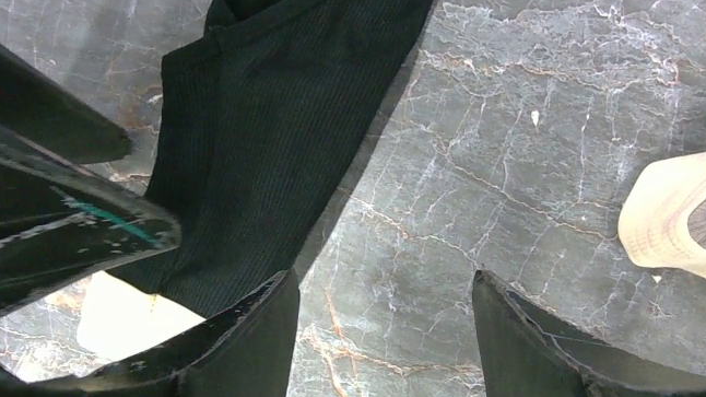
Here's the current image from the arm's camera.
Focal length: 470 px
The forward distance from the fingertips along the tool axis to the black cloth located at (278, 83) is 74 millimetres.
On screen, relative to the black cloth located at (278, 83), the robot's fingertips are lower.
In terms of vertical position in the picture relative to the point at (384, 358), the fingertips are further up.
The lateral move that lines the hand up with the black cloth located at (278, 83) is 41 millimetres left.
